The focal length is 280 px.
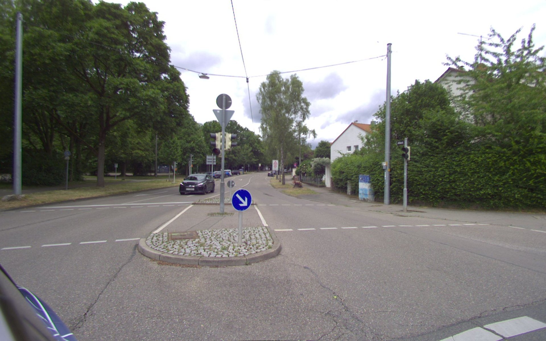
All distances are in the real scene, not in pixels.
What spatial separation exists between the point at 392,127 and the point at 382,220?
28.8 ft

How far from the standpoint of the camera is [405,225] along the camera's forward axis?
9.58 meters

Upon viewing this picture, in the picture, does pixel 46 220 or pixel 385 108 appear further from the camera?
pixel 385 108

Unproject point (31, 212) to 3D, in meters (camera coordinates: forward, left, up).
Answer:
(12.88, 10.75, -1.88)

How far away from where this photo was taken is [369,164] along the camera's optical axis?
18.0 metres

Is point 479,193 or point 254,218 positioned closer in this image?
point 254,218

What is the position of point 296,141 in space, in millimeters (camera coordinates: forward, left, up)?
(37838, -3665, 3666)

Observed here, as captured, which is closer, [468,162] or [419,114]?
[468,162]

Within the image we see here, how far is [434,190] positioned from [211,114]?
12011mm

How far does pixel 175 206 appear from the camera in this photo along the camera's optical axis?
14.5 metres

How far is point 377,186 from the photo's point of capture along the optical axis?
57.9ft

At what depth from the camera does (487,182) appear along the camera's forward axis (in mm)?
12932

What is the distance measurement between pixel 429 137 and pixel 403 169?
208 cm

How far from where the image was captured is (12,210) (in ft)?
40.6

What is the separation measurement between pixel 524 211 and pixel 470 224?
462 centimetres

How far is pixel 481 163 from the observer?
13.0 meters

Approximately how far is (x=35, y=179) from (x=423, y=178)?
2904cm

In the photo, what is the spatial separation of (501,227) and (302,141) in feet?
82.1

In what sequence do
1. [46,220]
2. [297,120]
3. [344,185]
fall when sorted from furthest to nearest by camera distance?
[297,120] → [344,185] → [46,220]

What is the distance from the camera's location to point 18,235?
7.82m

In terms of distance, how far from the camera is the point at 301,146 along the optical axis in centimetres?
3422

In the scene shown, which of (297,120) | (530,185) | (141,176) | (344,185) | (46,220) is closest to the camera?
(46,220)

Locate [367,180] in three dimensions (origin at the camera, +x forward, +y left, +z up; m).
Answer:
(18.03, -6.29, -0.66)
